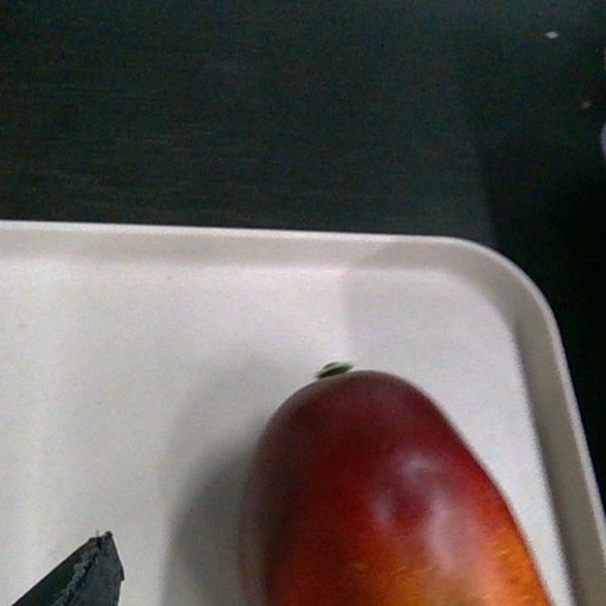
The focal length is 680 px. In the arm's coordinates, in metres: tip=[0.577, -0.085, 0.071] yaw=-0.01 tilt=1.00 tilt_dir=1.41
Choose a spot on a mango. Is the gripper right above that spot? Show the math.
Mango: at (405, 579)
Going straight down, the gripper lands at: (345, 580)
Gap right in the picture ≈ 0.011 m
Gap up in the picture ≈ 0.000 m
Picture right, in the arm's axes = (cos(yaw), sin(yaw)) = (cos(-0.01), sin(-0.01)) = (1.000, -0.010)
Picture up, in the arm's axes = (-sin(yaw), cos(yaw)) = (0.010, 1.000)
Move = gap right × picture right + gap up × picture up = 0.011 × (1.000, -0.010) + 0.000 × (0.010, 1.000) = (0.011, 0.000) m
Goal = tip + move = (0.577, -0.085) + (0.011, 0.000) = (0.588, -0.085) m
Length of the move = √(0.011² + 0.000²) = 0.011 m
Lined up (within 0.02 m)? 0.011 < 0.02, so yes
